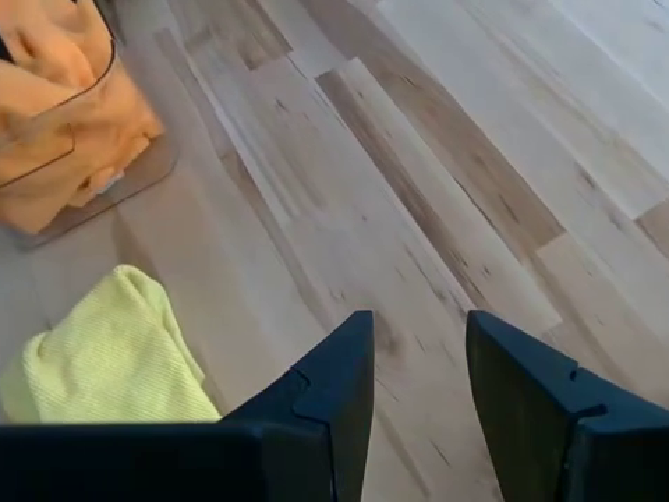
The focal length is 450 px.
Query: Between the bare table @ (514, 166) and the spot at (342, 437), which is at greater depth? Answer in JSON.
Result: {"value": "bare table @ (514, 166)"}
Query: Which is nearer to us in this shot, the spot at (605, 271) or the spot at (587, 62)? Answer in JSON.
Result: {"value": "spot at (605, 271)"}
Query: In this picture, how far from the camera is the spot at (151, 239)? Report lengths in metres. Answer in JSON.
Result: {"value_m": 0.363}
Query: camera to the spot at (611, 46) distance pls
Report lengths in metres. Answer in JSON.
Result: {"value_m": 0.365}
